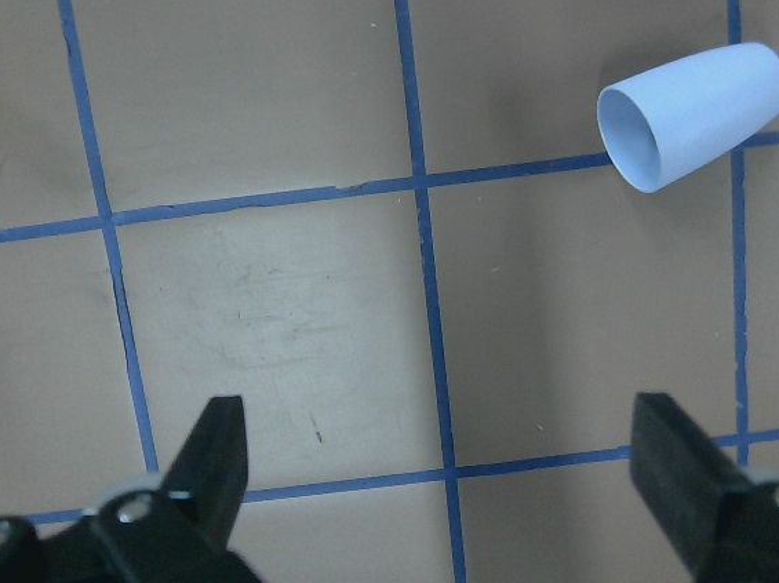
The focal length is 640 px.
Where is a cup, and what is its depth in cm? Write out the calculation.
Pixel: (676, 115)
Edges: (673, 63), (719, 155)
Apparent size = √((719 - 673)² + (155 - 63)²) = 103 px
True size ≈ 6.9 cm
Distance = focal length × true size / apparent size = 640 × 6.9 / 103 = 42.9 cm
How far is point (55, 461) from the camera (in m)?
0.50
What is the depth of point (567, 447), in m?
0.50
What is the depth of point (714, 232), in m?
0.49
